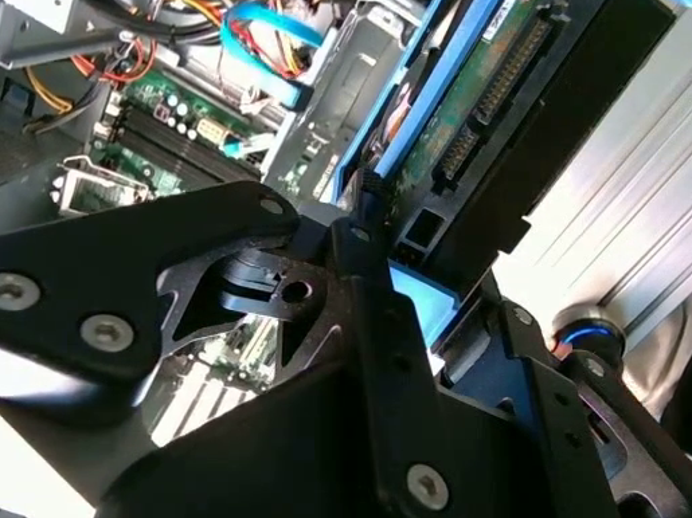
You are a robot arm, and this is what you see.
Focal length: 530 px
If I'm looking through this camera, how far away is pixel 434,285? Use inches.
5
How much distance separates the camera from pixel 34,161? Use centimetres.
42
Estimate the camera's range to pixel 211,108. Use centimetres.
43
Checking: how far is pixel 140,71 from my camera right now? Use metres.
0.41
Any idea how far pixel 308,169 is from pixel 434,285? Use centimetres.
33
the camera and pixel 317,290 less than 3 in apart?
No.
